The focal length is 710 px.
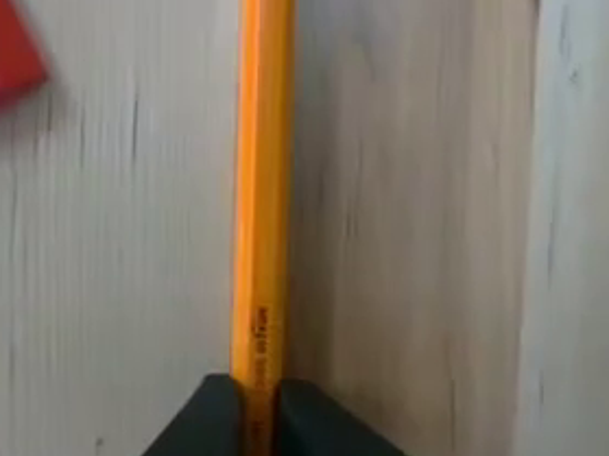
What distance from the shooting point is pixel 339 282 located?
0.309ft

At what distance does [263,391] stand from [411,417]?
20 millimetres

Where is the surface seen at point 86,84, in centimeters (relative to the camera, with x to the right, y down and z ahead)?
(-2.9, -1.9, 9.1)

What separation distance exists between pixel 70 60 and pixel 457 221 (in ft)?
0.179

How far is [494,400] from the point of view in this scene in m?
0.096

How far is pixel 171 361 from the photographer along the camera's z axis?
0.303ft

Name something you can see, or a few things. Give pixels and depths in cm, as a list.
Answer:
- orange pencil (258, 151): 9.0 cm
- shaft (256, 382): 9.1 cm

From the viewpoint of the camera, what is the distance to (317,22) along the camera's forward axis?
9.4 cm

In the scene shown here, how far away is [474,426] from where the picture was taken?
9.6cm

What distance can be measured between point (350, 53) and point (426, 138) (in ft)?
0.048

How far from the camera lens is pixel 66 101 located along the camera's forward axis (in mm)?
91

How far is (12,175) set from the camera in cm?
9.0

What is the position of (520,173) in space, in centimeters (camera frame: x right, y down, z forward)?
(2.7, -0.7, 9.6)

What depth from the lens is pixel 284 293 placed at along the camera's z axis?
0.302 feet

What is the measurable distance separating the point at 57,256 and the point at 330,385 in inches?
1.58
